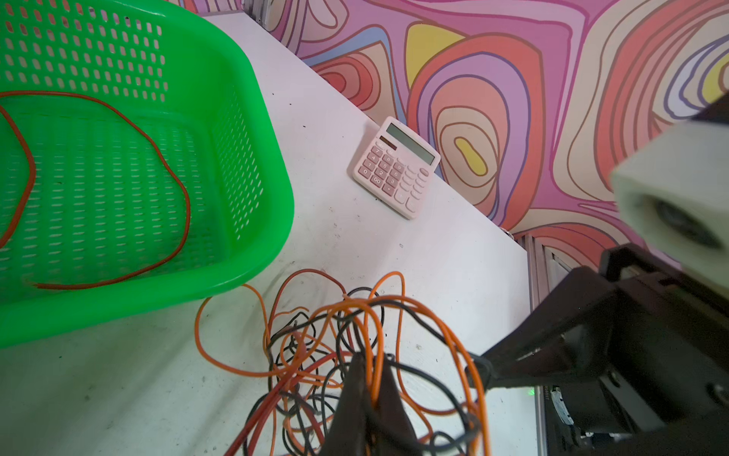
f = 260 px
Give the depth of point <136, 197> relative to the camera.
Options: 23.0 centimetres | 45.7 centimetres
23.0 centimetres

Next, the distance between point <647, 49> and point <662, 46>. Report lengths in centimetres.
1.4 centimetres.

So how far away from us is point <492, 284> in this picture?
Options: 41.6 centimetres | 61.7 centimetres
41.6 centimetres

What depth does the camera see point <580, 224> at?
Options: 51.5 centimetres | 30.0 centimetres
51.5 centimetres

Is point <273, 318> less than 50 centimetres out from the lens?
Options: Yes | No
Yes

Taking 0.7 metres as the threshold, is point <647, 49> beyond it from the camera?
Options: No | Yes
No

